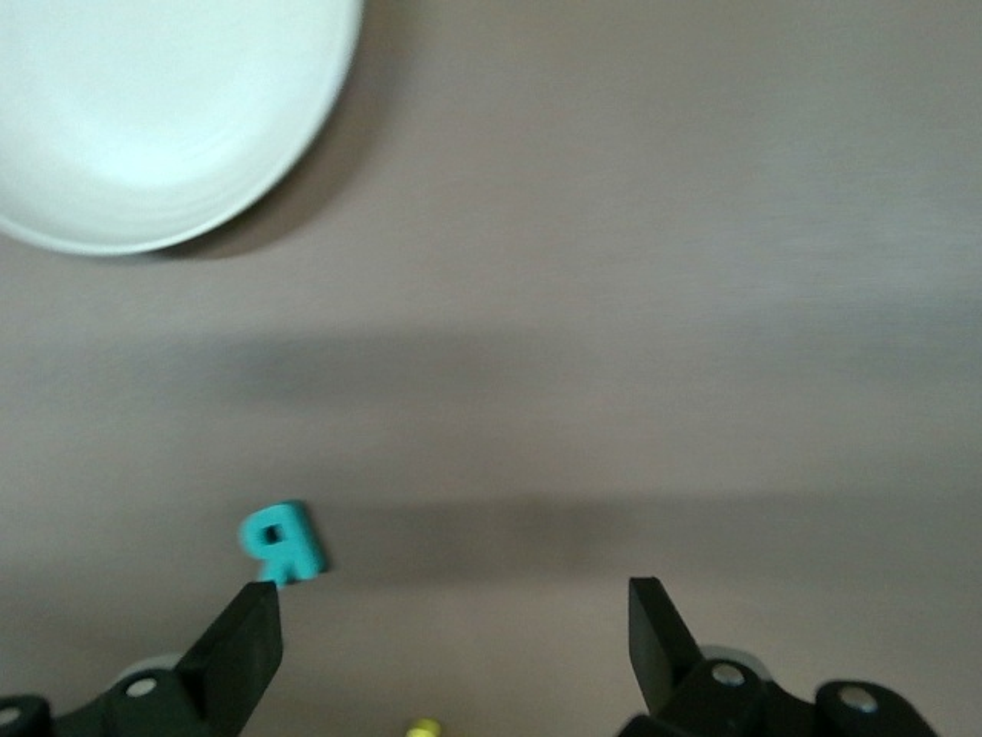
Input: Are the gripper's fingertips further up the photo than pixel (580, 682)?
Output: yes
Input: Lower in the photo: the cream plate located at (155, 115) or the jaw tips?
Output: the jaw tips
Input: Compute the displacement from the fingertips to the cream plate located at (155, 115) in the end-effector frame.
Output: 12.9 centimeters left, 15.6 centimeters up and 10.1 centimeters forward
